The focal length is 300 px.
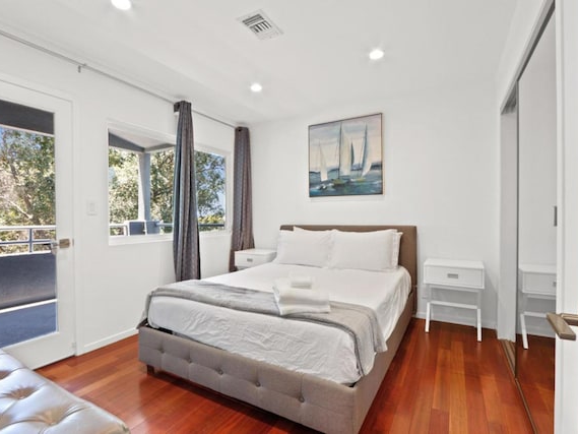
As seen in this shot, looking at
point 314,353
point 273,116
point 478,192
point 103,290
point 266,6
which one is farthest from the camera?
point 273,116

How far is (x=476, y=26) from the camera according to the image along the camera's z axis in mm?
2306

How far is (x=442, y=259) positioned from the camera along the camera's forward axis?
327cm

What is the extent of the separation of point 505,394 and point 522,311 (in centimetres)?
55

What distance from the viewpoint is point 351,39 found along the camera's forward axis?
2453mm

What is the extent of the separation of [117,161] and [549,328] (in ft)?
11.3

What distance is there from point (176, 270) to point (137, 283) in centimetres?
41

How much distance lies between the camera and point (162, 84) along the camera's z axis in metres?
3.01

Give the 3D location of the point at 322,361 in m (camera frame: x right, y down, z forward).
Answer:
(0.17, 0.75, 1.54)

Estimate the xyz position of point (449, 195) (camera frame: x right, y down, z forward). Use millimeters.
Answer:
(1748, -233, 3310)

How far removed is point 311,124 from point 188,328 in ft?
9.92

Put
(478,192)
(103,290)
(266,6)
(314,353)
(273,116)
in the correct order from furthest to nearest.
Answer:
1. (273,116)
2. (478,192)
3. (103,290)
4. (266,6)
5. (314,353)

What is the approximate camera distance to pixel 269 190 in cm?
437

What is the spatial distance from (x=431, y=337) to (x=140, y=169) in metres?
3.41

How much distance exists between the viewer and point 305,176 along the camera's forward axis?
4072 mm

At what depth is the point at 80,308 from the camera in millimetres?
2460

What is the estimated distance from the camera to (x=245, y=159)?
4.35 m

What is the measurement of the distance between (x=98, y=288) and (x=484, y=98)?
166 inches

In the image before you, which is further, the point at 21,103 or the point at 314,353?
the point at 21,103

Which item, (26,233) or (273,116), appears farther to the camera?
(273,116)

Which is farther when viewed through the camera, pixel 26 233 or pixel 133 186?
pixel 133 186

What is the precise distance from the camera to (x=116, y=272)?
2.75 metres

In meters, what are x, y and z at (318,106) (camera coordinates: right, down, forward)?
(0.38, -1.44, 3.87)
